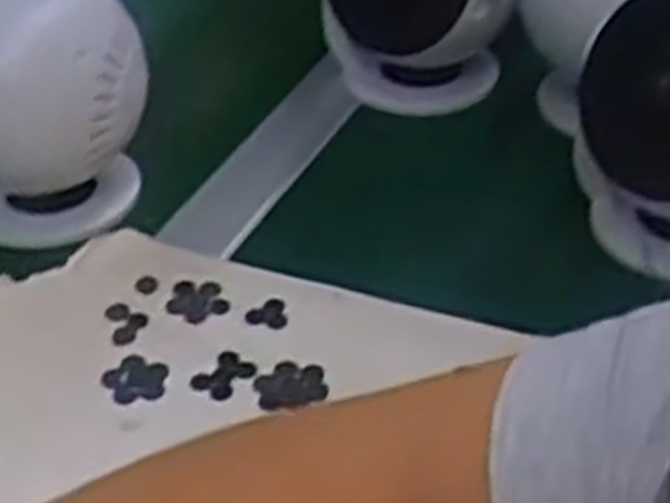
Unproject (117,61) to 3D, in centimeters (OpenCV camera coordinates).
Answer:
(-9.8, -8.5, 55.9)

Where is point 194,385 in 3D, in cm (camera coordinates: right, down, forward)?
(-5.7, 5.4, 50.7)

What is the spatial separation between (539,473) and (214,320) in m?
0.267

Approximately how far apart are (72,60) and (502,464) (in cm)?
32.1

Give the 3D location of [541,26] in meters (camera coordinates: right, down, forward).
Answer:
(0.110, -0.119, 0.654)

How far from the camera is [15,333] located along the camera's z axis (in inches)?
20.38

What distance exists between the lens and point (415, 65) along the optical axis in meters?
0.665

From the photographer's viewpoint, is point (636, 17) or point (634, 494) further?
point (636, 17)

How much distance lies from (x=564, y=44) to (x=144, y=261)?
0.262 meters

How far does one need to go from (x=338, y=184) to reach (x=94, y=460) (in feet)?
0.794

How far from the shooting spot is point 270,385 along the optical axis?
0.504m

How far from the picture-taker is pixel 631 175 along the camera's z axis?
0.511 metres

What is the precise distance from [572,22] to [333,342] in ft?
0.806

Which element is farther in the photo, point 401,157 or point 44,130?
point 401,157

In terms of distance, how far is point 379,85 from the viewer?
687mm

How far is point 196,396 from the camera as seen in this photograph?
50.1cm

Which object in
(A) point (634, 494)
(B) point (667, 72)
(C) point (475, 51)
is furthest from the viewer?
(C) point (475, 51)

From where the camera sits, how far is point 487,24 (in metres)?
0.644

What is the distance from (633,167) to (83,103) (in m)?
0.240

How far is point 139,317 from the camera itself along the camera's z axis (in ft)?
1.771

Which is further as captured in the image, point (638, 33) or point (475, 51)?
point (475, 51)

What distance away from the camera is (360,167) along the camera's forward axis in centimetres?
66.9

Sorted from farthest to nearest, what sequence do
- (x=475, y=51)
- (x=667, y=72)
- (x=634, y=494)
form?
(x=475, y=51), (x=667, y=72), (x=634, y=494)
